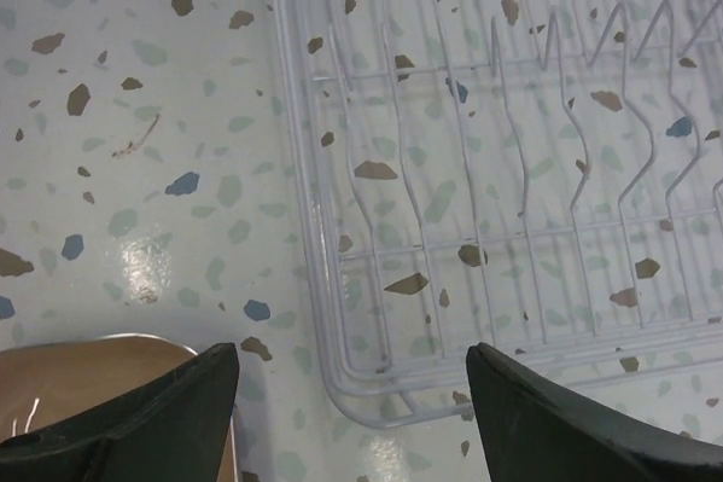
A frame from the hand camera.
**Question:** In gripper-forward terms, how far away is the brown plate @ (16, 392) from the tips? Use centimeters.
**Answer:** About 4 centimeters.

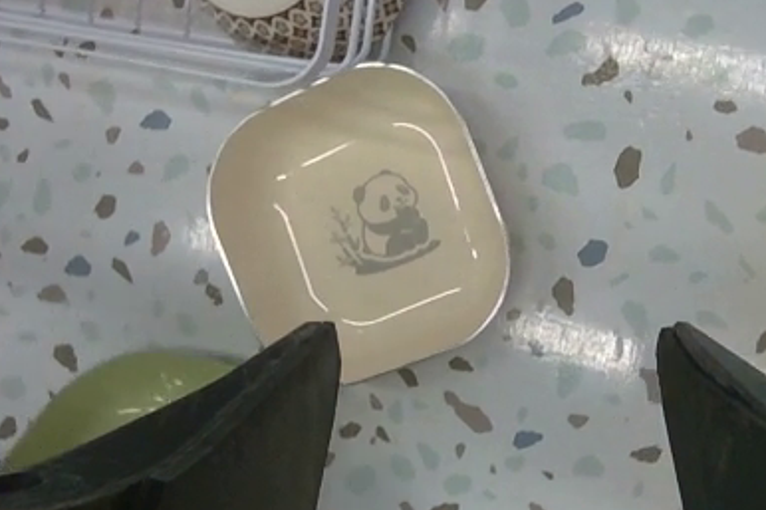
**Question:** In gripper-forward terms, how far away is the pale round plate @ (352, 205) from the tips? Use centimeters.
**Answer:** About 20 centimeters.

